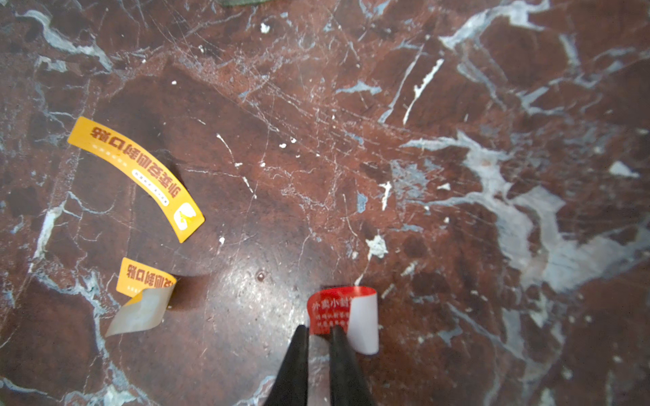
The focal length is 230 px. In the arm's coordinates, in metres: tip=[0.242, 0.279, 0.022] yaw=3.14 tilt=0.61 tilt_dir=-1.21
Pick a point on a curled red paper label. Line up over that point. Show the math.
Curled red paper label: at (330, 306)
Going straight down, the gripper lands at: (324, 325)
Gap right in the image ≈ 0.003 m
Gap up in the image ≈ 0.008 m
Image right, in the arm's axes = (cos(yaw), sin(yaw)) = (cos(3.14), sin(3.14)) = (-1.000, 0.002)
Image up, in the arm's axes = (-sin(yaw), cos(yaw)) = (-0.002, -1.000)
Move = gap right × image right + gap up × image up = 0.003 × (-1.000, 0.002) + 0.008 × (-0.002, -1.000) = (-0.003, -0.008) m
Goal = tip + move = (0.242, 0.279) + (-0.003, -0.008) = (0.239, 0.271) m
Distance to move = √((-0.003)² + (-0.008)²) = 0.009 m
Lined up to begin with (within 0.02 m)? 0.009 < 0.02, so yes
